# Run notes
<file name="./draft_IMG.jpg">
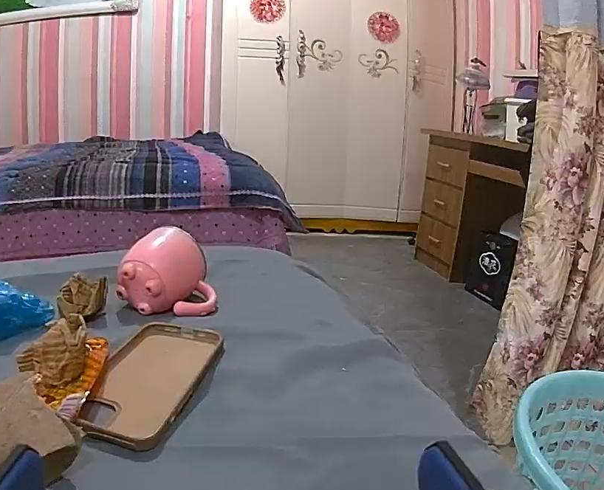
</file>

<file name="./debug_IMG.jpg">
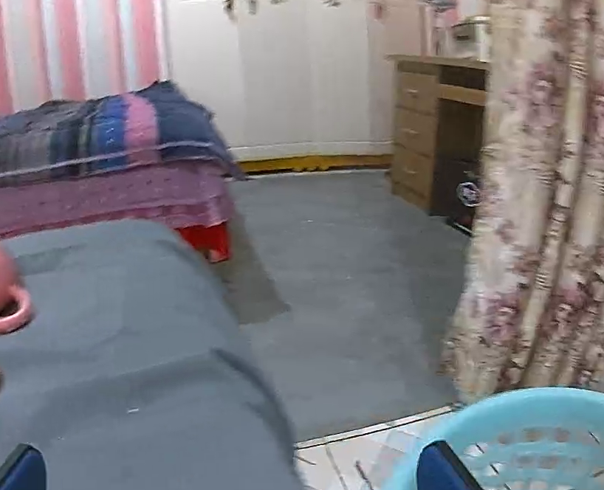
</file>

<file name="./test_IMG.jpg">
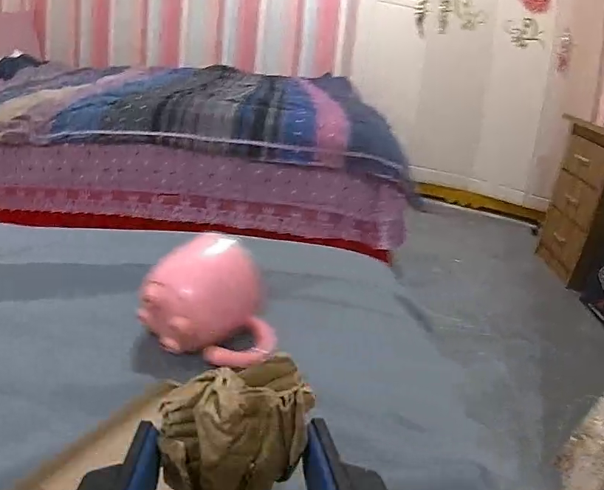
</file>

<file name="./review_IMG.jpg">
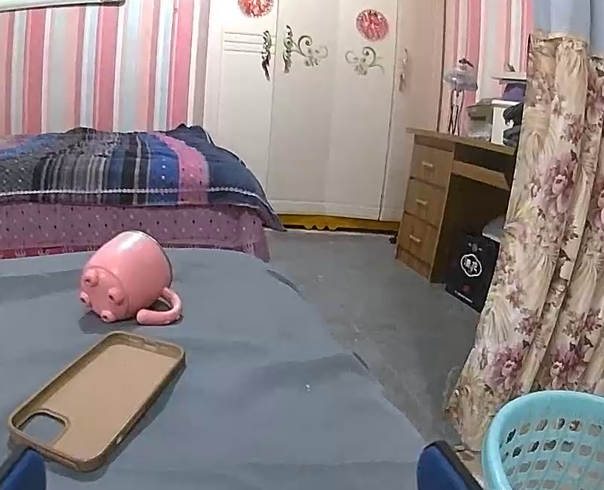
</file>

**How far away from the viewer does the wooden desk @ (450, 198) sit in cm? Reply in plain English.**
214 cm, roughly.

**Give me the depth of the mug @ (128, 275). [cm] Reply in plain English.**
Estimated at 40 cm.

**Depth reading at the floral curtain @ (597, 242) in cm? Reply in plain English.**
Maybe 82 cm.

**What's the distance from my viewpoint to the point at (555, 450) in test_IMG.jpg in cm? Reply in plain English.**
Somewhere near 94 cm.

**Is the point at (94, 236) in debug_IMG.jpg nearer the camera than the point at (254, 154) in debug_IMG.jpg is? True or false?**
true

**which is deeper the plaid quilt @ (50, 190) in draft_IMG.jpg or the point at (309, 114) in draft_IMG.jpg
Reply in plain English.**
The point at (309, 114) in draft_IMG.jpg, by depth.

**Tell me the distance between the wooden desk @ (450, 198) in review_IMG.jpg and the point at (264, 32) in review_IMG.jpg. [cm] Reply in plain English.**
Straight line: 143 cm.

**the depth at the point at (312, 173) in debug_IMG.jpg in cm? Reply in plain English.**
270 cm, roughly.

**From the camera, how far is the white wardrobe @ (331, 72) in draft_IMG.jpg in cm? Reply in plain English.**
Roughly 271 cm from the viewpoint.

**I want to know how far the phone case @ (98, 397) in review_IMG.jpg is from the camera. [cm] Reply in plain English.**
About 29 cm.

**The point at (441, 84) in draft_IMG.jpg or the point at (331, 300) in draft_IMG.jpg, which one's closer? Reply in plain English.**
The point at (331, 300) in draft_IMG.jpg, it seems.

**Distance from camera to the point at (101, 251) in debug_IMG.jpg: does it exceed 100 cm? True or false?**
false

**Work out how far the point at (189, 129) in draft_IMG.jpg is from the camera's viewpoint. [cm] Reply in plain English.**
About 315 cm.

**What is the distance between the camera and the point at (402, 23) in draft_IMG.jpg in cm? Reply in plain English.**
That's 275 cm.

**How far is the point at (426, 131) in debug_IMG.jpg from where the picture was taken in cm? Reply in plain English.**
Its depth is about 204 cm.

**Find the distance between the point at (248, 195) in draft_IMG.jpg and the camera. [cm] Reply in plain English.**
133 cm or so.

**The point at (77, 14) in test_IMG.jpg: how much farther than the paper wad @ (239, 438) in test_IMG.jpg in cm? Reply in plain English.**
About 262 cm.

